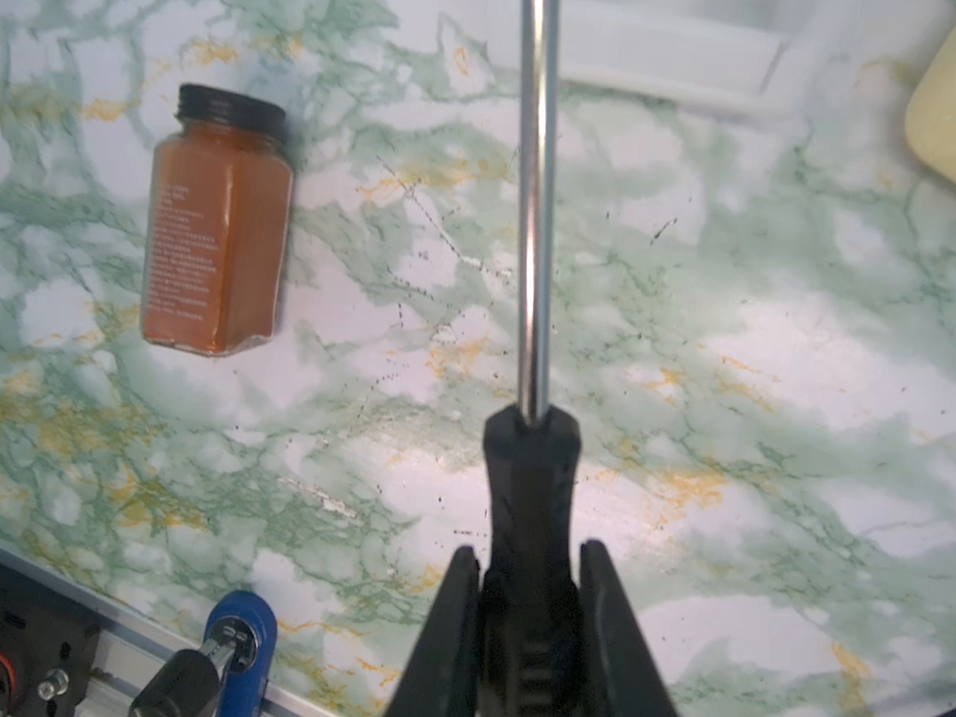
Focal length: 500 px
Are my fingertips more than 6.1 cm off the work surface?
yes

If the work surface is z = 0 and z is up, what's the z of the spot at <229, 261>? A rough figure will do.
4 cm

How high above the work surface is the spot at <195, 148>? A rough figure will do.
4 cm

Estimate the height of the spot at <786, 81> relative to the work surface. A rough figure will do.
4 cm

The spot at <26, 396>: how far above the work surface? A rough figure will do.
0 cm

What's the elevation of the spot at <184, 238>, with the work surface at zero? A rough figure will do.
4 cm

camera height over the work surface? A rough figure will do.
23 cm

